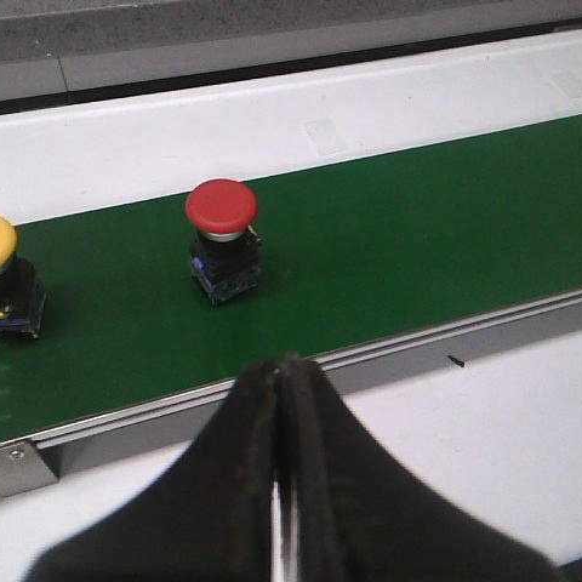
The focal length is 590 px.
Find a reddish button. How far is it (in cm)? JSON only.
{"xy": [222, 205], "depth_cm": 31.9}
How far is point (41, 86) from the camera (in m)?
0.56
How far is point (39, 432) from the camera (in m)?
0.32
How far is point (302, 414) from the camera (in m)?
0.09
